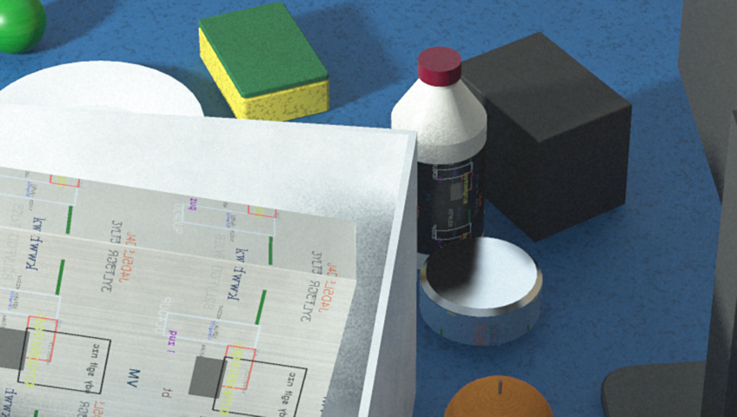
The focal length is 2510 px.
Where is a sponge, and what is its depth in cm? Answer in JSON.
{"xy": [264, 63], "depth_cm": 193.2}
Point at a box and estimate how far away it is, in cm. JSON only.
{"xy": [549, 135], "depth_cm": 176.4}
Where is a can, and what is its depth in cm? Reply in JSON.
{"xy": [481, 292], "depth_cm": 171.9}
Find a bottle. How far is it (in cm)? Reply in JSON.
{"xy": [445, 151], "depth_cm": 172.4}
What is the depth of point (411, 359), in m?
1.63
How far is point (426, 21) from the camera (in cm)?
204.1
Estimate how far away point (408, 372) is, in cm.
161.9
